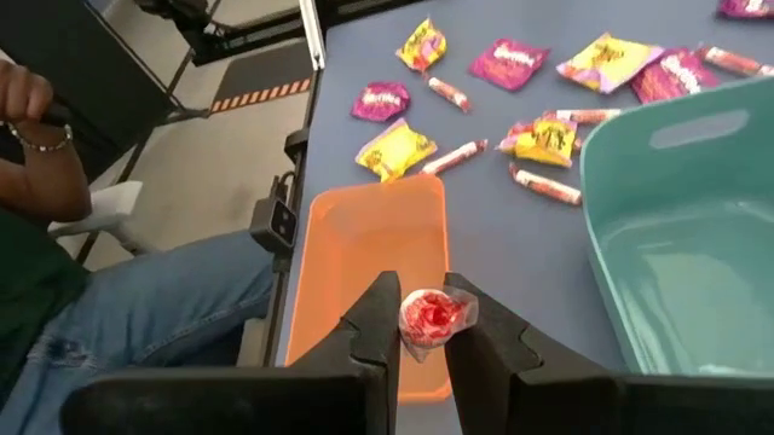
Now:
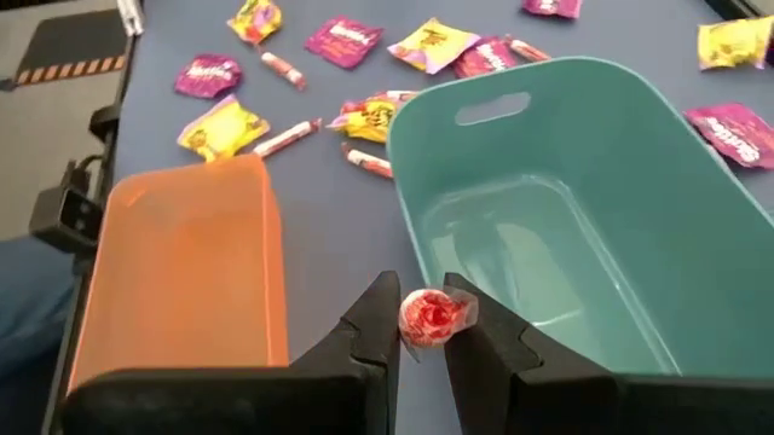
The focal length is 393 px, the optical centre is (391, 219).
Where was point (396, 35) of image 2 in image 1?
[563, 54]
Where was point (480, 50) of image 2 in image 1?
[665, 63]
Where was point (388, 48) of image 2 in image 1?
[556, 68]
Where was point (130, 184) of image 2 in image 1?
[323, 198]
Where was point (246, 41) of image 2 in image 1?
[413, 69]
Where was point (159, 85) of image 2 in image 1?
[338, 111]
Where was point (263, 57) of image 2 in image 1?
[429, 82]
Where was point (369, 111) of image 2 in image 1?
[538, 132]
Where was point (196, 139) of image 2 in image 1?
[372, 158]
